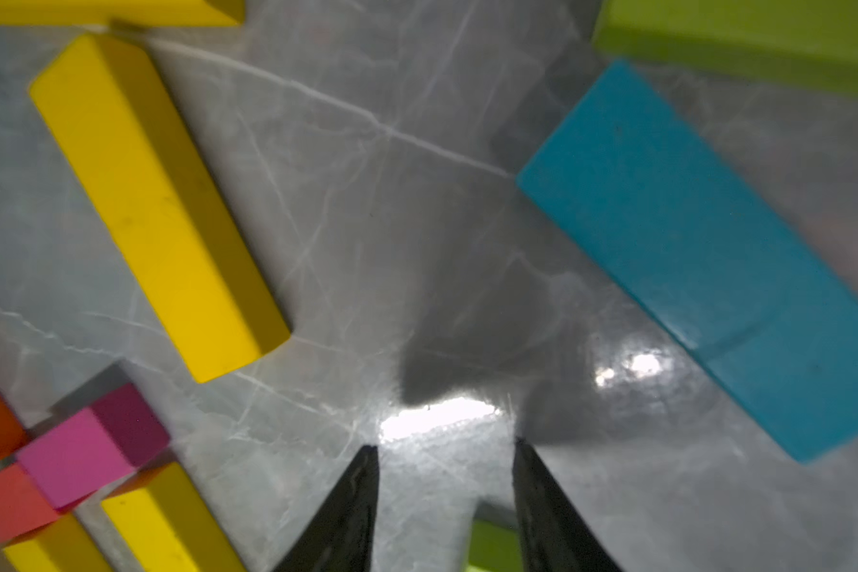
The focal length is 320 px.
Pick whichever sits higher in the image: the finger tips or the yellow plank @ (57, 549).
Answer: the finger tips
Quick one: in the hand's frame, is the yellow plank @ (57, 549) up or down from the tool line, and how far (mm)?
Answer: down: 91 mm
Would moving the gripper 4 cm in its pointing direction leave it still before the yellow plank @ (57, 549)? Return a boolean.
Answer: false
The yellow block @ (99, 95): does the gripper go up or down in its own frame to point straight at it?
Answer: up
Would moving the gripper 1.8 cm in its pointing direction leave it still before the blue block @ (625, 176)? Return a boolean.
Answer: false
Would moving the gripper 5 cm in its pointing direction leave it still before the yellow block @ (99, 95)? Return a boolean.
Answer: false
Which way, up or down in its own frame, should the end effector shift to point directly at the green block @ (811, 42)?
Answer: up
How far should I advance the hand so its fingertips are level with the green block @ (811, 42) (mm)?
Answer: around 6 mm
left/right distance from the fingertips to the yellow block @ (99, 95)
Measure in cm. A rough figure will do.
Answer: left: 9 cm
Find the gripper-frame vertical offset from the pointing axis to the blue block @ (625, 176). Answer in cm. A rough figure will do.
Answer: up: 8 cm
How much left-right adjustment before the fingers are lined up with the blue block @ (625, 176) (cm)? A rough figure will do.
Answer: right: 4 cm
